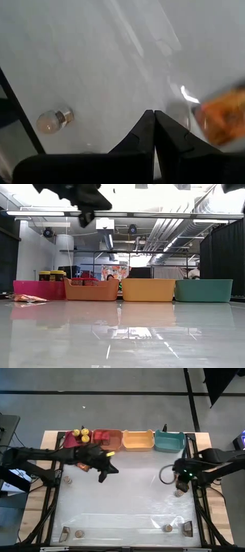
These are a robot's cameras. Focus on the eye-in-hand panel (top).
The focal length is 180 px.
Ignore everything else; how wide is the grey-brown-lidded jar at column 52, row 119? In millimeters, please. Probably around 38 mm.
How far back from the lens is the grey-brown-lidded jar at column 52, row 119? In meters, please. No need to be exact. Estimated at 0.30 m.
